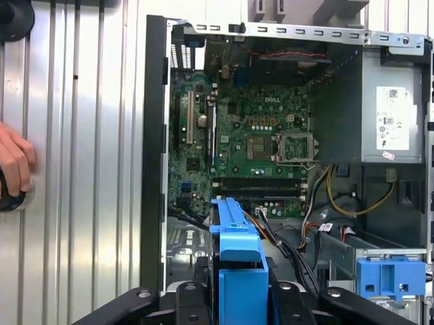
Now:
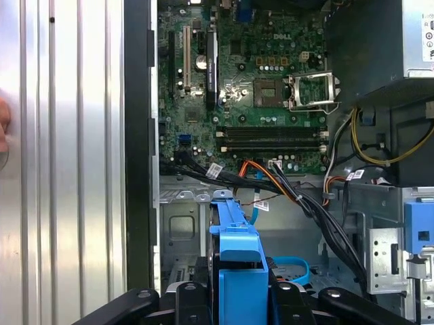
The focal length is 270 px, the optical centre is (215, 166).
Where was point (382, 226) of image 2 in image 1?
[341, 275]
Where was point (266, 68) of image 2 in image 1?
[257, 127]
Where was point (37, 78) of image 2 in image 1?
[61, 127]
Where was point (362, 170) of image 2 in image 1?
[331, 224]
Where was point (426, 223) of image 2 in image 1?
[372, 278]
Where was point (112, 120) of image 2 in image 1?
[124, 165]
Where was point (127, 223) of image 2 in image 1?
[141, 274]
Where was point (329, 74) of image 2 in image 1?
[310, 136]
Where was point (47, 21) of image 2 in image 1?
[71, 78]
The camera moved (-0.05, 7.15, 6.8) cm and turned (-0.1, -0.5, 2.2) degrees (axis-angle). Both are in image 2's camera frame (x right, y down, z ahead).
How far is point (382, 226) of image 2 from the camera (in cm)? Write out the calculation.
Same point in image 1: (341, 275)
Lens distortion: small
Corrected for the turn = (341, 275) rotated by (0.1, 0.5, -2.2) degrees = (348, 270)
Disparity in y = 270 - 226 = 44 px
Pixels from centre = 270 - 166 = 104 px
Depth = (focal length * move down - pixels from centre * move ahead) / disparity = (270 * 7.15 - 104 * 6.8) / 44 = (1930.5 - 707.2) / 44 = 1223.3 / 44 = 27.8 cm
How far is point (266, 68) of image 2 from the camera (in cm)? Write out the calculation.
Same point in image 1: (257, 127)
Lens distortion: small
Corrected for the turn = (257, 127) rotated by (0.1, 0.5, -2.2) degrees = (258, 125)
Disparity in y = 125 - 68 = 57 px
Pixels from centre = 125 - 166 = -41 px
Depth = (focal length * move down - pixels from centre * move ahead) / disparity = (270 * 7.15 - (-41) * 6.8) / 57 = (1930.5 - (-278.8)) / 57 = 2209.3 / 57 = 38.8 cm
